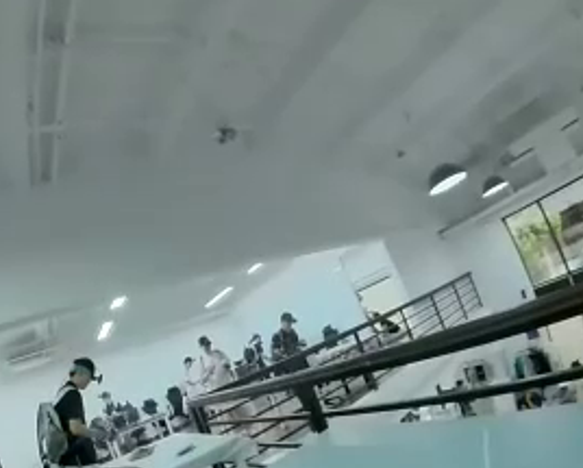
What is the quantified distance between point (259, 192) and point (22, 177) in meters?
2.716

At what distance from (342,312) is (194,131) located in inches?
141.63

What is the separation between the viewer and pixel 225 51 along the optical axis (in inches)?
115.76

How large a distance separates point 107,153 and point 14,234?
1287 mm

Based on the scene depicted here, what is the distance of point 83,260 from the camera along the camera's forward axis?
101.60 inches

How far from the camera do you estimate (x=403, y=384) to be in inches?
168.47

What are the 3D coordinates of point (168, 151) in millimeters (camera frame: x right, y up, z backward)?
(-1324, 985, -3627)

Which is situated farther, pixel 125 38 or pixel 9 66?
pixel 125 38

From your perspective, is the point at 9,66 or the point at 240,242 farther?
the point at 240,242

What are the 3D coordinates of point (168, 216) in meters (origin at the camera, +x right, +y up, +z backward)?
(-1.254, 0.223, -3.333)

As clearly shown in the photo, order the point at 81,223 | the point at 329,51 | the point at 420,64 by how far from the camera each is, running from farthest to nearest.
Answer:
the point at 420,64, the point at 329,51, the point at 81,223

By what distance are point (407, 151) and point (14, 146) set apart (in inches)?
224.08

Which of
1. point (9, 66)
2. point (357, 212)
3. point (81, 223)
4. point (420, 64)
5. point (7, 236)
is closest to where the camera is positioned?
point (9, 66)

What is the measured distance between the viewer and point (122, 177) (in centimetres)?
316.9

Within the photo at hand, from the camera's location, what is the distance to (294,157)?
16.330 ft

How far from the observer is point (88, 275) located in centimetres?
255.4

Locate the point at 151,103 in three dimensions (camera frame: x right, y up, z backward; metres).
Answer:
(-1.232, 1.294, -2.967)

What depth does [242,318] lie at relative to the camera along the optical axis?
589.8 centimetres

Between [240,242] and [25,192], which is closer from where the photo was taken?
[25,192]

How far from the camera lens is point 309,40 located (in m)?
3.351

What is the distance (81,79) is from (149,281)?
6.163 feet

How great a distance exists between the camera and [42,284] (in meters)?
2.249

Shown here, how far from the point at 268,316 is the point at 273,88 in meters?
3.710
